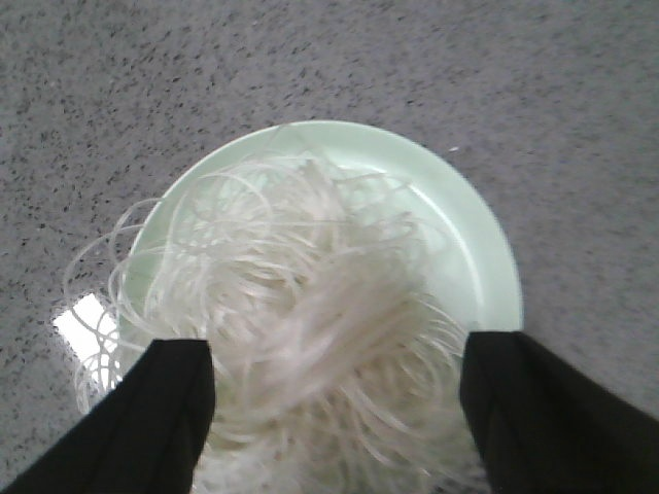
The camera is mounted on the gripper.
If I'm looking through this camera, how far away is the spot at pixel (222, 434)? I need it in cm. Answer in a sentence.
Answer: Relative to the camera, the spot at pixel (222, 434) sits at a depth of 18.9 cm.
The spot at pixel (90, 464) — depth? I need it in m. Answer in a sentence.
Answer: The spot at pixel (90, 464) lies at roughly 0.067 m from the camera.
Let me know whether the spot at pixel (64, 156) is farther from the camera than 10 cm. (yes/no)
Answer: yes
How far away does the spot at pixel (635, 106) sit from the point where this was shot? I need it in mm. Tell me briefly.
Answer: The depth of the spot at pixel (635, 106) is 294 mm.
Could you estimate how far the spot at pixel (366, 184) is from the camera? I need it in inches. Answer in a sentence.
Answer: The z-distance from the camera to the spot at pixel (366, 184) is 10.3 in.
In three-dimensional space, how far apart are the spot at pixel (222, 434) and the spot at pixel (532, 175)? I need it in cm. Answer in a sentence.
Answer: The estimated distance from the spot at pixel (532, 175) to the spot at pixel (222, 434) is 20.3 cm.
